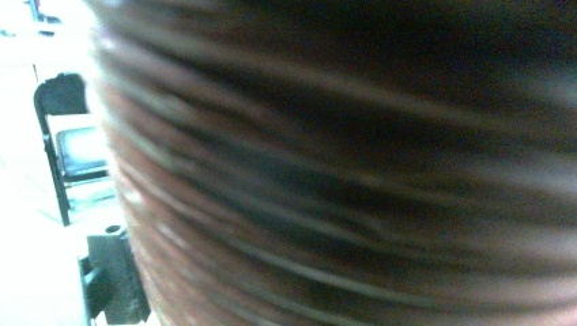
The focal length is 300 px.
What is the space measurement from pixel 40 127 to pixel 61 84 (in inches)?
6.95

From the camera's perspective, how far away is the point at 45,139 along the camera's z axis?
97.8 centimetres

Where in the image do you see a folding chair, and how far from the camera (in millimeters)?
[71,146], 1127 millimeters

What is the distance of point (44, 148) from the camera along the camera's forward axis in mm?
993

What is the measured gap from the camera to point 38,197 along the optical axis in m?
1.320

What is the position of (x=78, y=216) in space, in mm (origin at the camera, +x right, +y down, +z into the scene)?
(-984, 250, 1370)

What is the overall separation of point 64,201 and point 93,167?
0.167m

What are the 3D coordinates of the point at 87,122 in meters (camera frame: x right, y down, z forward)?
(-0.903, -0.182, 1.318)

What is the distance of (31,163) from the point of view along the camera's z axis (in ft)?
4.192

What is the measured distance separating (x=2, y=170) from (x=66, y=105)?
25.20 inches

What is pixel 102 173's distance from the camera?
1.056 meters

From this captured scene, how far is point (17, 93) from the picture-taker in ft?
3.852

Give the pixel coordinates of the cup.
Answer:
[353, 163]

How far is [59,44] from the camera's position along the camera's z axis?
124.7 cm

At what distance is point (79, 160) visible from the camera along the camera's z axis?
3.470ft

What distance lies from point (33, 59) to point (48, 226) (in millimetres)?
696
